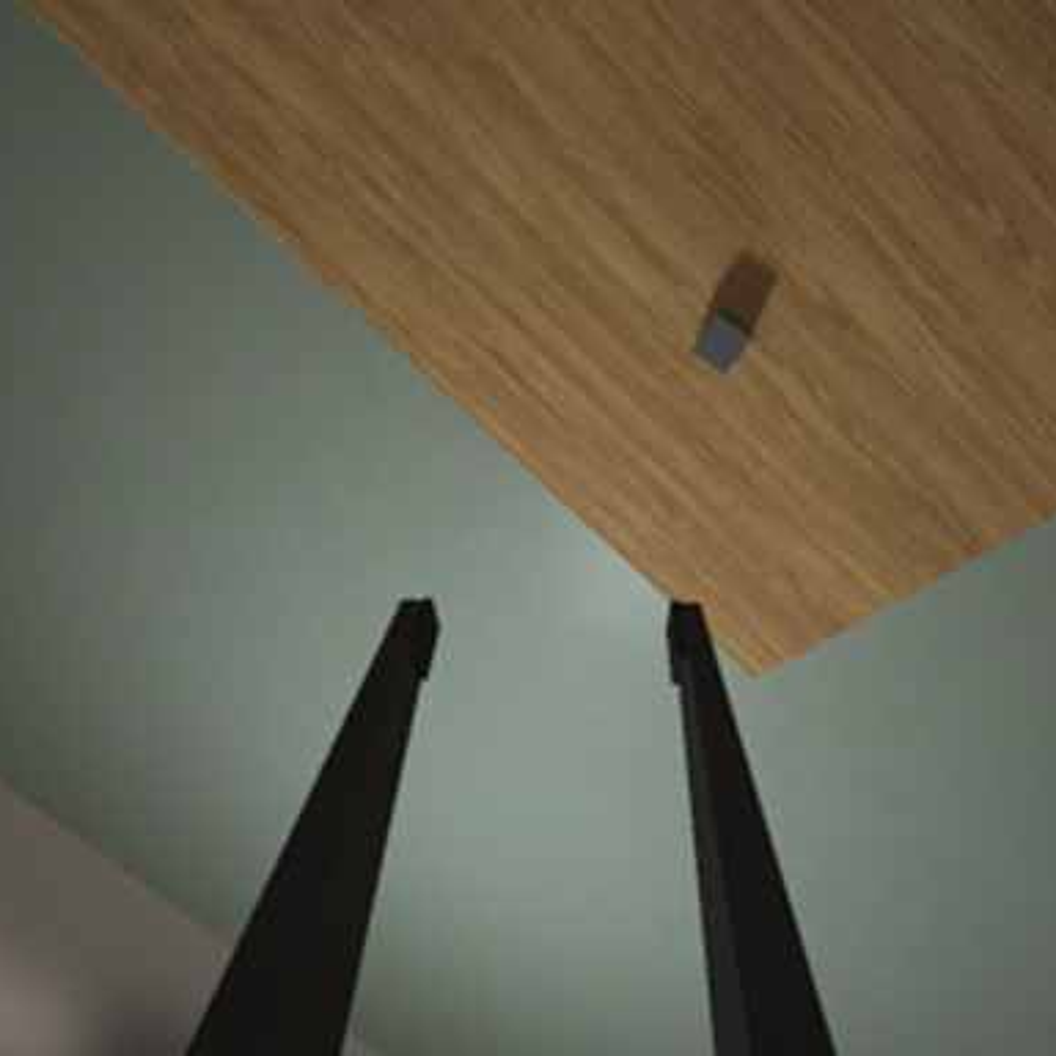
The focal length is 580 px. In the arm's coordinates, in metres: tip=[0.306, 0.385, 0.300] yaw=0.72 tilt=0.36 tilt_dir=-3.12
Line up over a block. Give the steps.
Block: at (724, 339)
Going straight down, the gripper lands at: (700, 352)
Gap right in the picture ≈ 0.016 m
Gap up in the picture ≈ 0.010 m
Picture right, in the arm's axes = (cos(yaw), sin(yaw)) = (cos(0.72), sin(0.72)) = (0.752, 0.659)
Picture up, in the arm's axes = (-sin(yaw), cos(yaw)) = (-0.659, 0.752)
Move = gap right * picture right + gap up * picture up = 0.016 * (0.752, 0.659) + 0.010 * (-0.659, 0.752) = (0.005, 0.018) m
Target = tip + move = (0.306, 0.385) + (0.005, 0.018) = (0.311, 0.403) m
Length of the move = sqrt(0.005^2 + 0.018^2) = 0.019 m
Lined up before the move (within 0.02 m)? 0.019 < 0.02, so yes
